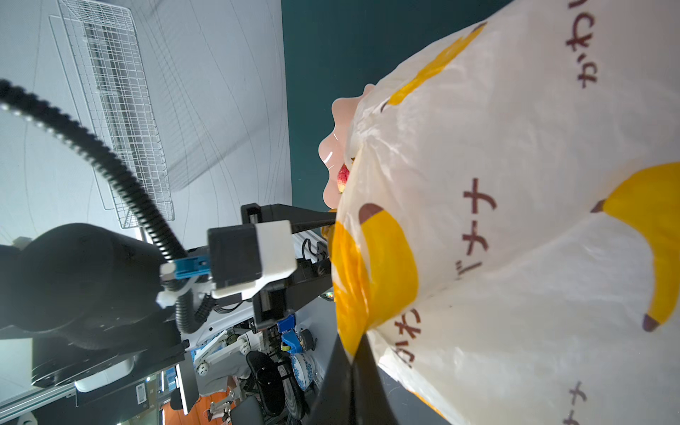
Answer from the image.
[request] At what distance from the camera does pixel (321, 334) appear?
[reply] Approx. 77.1cm.
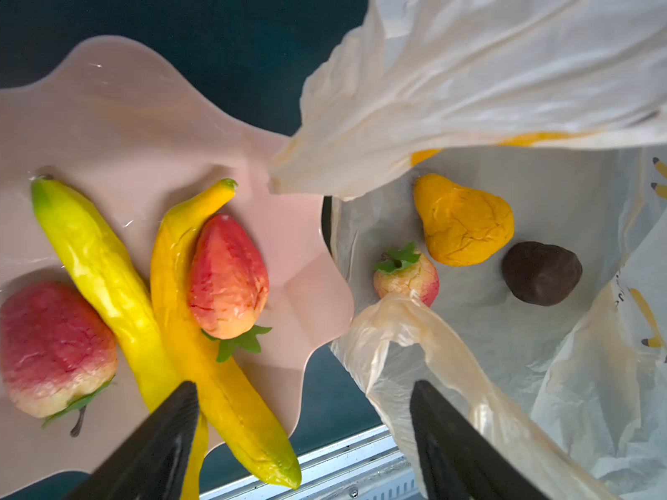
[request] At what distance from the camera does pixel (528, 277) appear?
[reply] Approx. 29.7cm.
